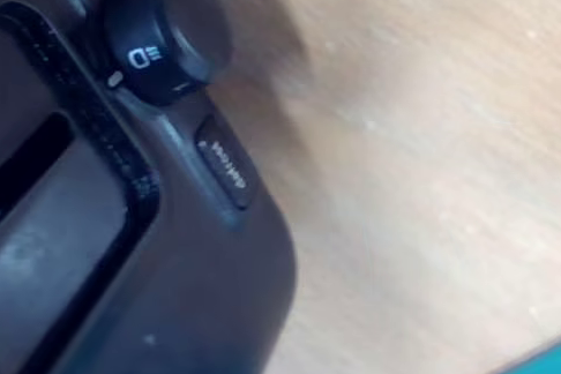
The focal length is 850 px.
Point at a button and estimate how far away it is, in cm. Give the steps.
Pixel: (219, 148)
Edge pixels: (202, 125), (252, 198)
Size in pixels = √((252 - 202)² + (198 - 125)²) = 88 px
Real size ≈ 2.9 cm
Distance = focal length × real size / size in pixels = 850 × 2.9 / 88 = 28.0 cm
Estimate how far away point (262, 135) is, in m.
0.323
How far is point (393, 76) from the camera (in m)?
0.291
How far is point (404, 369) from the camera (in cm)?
36.9
